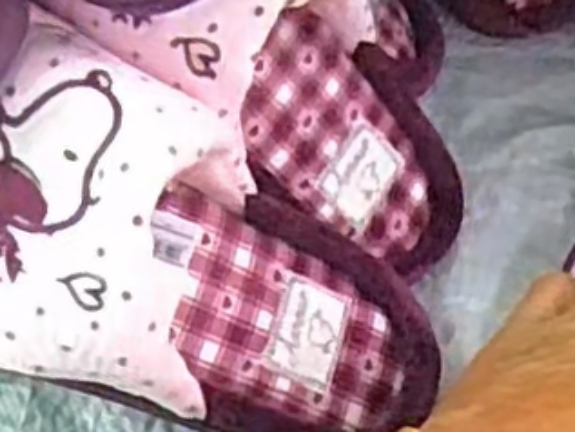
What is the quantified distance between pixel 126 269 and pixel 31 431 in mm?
112

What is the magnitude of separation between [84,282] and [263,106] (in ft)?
0.388

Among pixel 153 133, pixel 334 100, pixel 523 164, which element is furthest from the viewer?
pixel 523 164

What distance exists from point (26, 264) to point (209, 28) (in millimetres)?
87

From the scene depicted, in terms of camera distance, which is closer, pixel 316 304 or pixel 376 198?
pixel 316 304

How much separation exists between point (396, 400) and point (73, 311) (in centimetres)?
12.7

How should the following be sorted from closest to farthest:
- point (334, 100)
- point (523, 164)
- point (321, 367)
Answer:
1. point (321, 367)
2. point (334, 100)
3. point (523, 164)

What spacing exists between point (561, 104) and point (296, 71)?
0.469 feet

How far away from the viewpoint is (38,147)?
30.0 centimetres

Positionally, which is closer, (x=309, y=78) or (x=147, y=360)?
(x=147, y=360)

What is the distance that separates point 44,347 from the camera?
311 millimetres

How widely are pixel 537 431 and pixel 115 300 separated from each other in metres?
0.115

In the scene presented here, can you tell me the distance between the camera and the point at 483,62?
503mm

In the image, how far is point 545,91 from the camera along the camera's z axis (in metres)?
0.493

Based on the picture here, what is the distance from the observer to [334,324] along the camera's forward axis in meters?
0.377

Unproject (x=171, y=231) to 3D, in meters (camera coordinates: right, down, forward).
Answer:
(-0.035, 0.005, 0.343)

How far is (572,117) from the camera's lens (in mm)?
484

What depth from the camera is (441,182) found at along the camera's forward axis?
0.434 m

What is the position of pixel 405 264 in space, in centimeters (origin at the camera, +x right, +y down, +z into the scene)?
(4.4, 1.8, 42.4)

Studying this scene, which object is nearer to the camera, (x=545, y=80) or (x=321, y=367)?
(x=321, y=367)

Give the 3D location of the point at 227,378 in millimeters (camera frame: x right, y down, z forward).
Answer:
(-19, 51, 356)

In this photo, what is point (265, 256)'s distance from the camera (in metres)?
0.372

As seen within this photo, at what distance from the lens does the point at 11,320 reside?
0.310 meters
